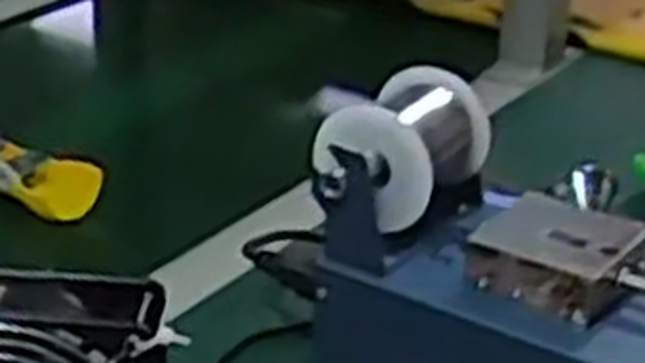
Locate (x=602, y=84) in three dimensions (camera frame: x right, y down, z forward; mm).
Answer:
(199, -69, 1014)

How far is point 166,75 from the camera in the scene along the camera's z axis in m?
1.225

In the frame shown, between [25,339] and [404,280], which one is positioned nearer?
[25,339]

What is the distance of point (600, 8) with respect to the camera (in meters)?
1.108

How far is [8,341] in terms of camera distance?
534 mm

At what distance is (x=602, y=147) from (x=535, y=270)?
1.019 feet

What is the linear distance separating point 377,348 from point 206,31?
2.007ft

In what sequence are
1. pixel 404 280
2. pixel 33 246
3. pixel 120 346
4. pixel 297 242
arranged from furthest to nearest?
pixel 33 246, pixel 297 242, pixel 404 280, pixel 120 346

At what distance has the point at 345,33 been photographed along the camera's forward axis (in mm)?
1205

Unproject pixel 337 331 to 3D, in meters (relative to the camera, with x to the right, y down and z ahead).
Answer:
(0.007, 0.074, 0.681)

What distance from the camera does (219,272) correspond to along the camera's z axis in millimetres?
817

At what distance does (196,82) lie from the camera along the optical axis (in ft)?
4.021

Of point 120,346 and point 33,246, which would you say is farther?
point 33,246

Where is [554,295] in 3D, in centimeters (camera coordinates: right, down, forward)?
(10.5, 5.2, 63.9)

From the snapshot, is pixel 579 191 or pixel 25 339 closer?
pixel 25 339

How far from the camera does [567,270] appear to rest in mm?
635

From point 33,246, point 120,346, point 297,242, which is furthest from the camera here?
point 33,246

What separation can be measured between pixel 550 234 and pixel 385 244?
0.080 m

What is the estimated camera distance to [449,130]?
2.271 feet

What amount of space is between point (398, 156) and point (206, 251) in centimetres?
18.1

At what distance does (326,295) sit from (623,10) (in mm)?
517

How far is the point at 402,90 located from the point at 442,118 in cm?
2.5

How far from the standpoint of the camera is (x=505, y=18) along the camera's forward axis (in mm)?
1162
